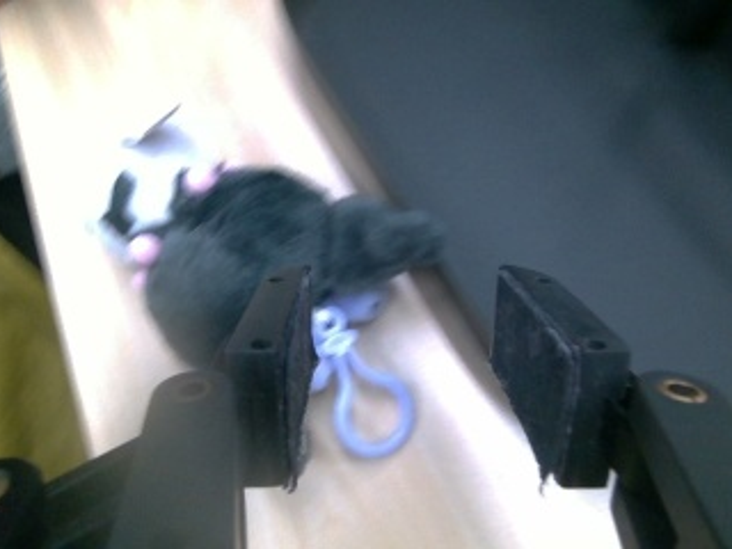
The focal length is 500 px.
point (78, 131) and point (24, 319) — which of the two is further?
point (24, 319)

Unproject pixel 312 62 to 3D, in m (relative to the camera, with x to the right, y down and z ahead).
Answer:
(-0.024, -0.094, 0.221)

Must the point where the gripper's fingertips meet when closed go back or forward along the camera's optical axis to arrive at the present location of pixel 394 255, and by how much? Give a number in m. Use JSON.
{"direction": "forward", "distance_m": 0.042}

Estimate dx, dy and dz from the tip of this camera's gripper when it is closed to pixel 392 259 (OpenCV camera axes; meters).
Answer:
(0.001, -0.011, 0.042)

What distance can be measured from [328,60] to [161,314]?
0.459ft

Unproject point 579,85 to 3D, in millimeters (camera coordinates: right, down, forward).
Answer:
(89, -79, 207)

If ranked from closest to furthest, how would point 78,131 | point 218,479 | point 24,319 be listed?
point 218,479
point 78,131
point 24,319

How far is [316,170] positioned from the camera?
21.1 centimetres

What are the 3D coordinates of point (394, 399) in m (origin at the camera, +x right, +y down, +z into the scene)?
(0.010, 0.044, 0.175)

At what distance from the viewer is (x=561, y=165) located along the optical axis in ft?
0.64

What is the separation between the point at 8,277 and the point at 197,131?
160mm

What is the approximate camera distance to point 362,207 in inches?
6.37

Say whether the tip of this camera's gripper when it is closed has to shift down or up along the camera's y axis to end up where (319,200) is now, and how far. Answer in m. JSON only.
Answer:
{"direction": "up", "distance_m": 0.031}

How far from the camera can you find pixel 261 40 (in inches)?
9.46

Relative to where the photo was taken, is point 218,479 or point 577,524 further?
point 577,524

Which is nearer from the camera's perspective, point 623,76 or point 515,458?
point 515,458

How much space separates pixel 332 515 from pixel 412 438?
3.7cm

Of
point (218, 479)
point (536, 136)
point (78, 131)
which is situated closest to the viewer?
point (218, 479)

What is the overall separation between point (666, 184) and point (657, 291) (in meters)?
0.04

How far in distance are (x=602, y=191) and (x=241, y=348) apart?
0.17 meters

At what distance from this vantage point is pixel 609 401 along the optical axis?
68mm

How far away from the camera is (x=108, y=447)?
0.18 meters

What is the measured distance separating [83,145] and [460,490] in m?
0.22

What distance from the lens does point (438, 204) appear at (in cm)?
19.8

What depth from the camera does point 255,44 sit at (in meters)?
0.24

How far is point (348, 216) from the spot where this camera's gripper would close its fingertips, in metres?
0.06

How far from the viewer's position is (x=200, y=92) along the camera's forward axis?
0.23m
